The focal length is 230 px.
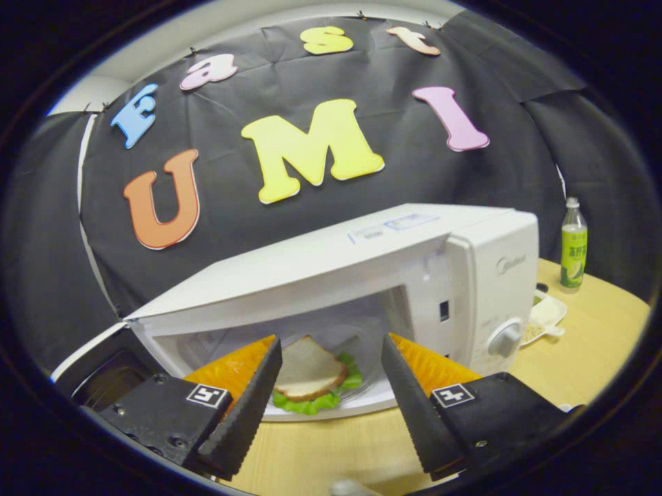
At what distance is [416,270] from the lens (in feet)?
0.469

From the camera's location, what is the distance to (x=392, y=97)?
522mm

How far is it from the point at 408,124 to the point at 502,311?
63.2 centimetres

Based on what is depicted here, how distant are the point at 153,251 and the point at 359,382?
68.6 centimetres

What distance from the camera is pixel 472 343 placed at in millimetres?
144

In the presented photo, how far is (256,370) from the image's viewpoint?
99 mm

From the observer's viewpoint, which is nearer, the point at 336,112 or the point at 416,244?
the point at 416,244

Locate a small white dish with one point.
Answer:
(547, 313)

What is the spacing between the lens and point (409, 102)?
522mm

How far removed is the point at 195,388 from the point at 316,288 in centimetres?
10.0

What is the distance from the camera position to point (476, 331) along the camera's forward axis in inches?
5.43

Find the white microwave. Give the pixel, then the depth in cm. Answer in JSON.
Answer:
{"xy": [364, 276], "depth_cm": 14.0}

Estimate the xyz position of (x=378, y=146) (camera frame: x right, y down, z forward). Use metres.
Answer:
(0.133, -0.322, 0.548)

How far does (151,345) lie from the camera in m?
0.141

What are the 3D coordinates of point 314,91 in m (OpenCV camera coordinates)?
(-0.048, -0.551, 0.520)

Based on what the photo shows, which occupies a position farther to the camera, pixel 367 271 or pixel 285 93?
pixel 285 93

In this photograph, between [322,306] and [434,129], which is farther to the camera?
[434,129]

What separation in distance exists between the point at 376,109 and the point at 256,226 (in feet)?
1.726

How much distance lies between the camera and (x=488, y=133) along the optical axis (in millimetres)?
514

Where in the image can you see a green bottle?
(573, 242)
